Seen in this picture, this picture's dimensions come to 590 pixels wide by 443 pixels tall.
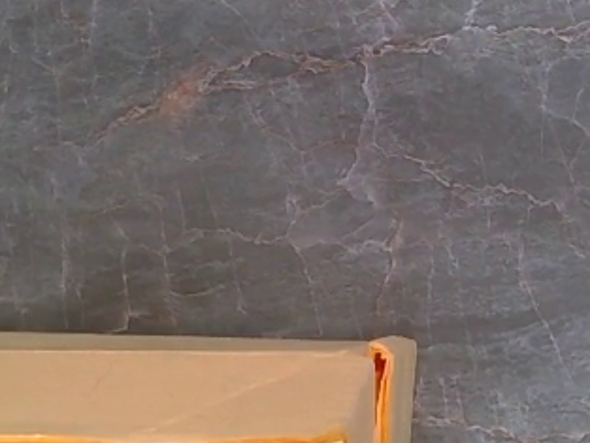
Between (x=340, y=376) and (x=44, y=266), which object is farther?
(x=44, y=266)

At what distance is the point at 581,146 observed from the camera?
0.213m

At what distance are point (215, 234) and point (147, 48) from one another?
6.8 cm

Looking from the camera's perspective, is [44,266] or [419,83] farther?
[44,266]

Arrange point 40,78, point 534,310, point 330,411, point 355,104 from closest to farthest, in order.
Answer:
point 330,411, point 534,310, point 355,104, point 40,78

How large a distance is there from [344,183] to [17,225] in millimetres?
111

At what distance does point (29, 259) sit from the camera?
0.823 feet

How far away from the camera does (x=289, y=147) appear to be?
0.235m

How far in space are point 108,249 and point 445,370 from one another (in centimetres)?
11.5

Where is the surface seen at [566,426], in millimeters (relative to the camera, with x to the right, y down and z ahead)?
(78, 59, 203)

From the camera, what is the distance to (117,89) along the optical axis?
0.825 feet

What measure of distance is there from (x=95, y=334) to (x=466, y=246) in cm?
12.2

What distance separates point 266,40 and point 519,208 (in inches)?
3.80

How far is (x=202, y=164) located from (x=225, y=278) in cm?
3.7

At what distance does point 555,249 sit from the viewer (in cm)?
21.1

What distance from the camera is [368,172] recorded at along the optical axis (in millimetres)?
227

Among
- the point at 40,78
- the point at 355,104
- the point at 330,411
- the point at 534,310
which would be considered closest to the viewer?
the point at 330,411

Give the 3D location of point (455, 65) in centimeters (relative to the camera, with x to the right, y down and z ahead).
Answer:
(4.9, -4.8, 22.5)

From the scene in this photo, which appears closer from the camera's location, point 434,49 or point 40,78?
point 434,49

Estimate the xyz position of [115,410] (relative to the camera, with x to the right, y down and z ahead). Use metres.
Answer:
(-0.025, 0.026, 0.104)

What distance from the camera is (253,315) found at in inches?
9.04

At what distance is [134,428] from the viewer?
100mm

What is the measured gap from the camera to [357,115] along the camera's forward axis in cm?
23.1
